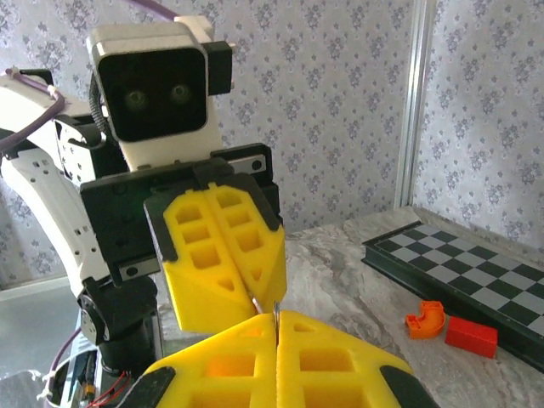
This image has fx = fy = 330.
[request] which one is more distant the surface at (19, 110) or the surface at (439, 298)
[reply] Probably the surface at (439, 298).
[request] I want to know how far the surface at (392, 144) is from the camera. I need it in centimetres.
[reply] Its depth is about 93 cm.
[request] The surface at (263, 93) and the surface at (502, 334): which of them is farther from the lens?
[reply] The surface at (263, 93) is deeper.
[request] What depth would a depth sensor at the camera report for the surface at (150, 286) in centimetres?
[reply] Around 44 cm.
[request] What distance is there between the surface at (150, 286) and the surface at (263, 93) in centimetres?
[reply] Close to 49 cm.
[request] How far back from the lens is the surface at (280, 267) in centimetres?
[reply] The camera is 13 cm from the surface at (280, 267).
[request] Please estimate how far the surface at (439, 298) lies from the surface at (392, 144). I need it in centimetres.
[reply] About 51 cm, straight-line.
